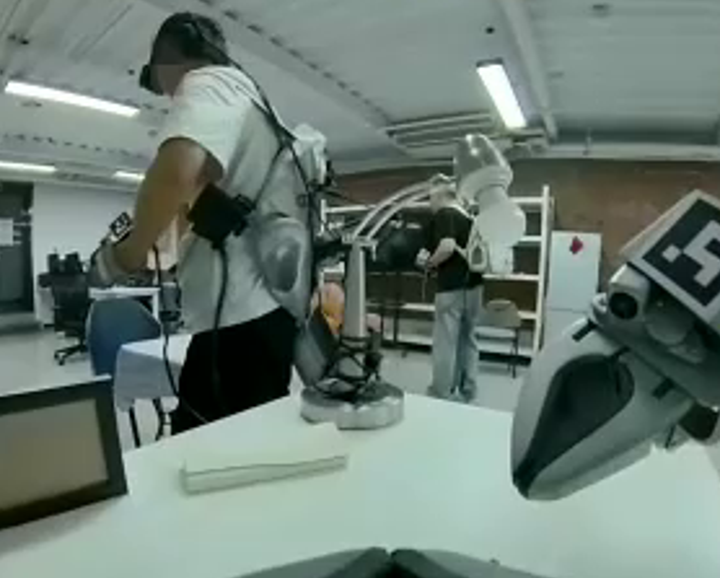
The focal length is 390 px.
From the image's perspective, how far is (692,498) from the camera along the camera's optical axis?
0.878 ft

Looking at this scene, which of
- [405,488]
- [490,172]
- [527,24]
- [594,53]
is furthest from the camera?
[594,53]

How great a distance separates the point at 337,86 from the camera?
3.738m

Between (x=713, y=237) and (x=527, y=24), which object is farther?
(x=527, y=24)

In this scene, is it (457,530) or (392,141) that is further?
(392,141)

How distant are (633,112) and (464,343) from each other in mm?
3320

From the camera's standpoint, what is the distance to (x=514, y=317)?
3598 mm

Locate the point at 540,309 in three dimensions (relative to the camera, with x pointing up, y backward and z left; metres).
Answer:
(-0.193, -4.029, -1.967)

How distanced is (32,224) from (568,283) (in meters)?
6.678

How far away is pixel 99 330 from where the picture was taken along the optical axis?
174.2 centimetres

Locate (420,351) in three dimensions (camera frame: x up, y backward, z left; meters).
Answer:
(-0.747, -4.639, -0.736)

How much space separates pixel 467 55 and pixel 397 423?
3.525 metres

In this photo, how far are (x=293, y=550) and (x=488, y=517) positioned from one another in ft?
0.536

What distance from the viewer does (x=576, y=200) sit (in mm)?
4254

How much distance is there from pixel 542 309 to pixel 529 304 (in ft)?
0.633

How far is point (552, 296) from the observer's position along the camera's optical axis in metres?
3.975

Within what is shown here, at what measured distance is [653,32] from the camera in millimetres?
2278

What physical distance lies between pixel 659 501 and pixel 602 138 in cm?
503.4

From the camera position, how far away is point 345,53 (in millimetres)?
3226

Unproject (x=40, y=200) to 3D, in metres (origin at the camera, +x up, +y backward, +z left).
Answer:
(1.316, -4.545, 4.314)

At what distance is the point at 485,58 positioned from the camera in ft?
10.218

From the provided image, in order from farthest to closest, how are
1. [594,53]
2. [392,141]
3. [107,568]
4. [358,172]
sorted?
[358,172], [392,141], [594,53], [107,568]

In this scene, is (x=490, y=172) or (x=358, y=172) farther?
(x=358, y=172)
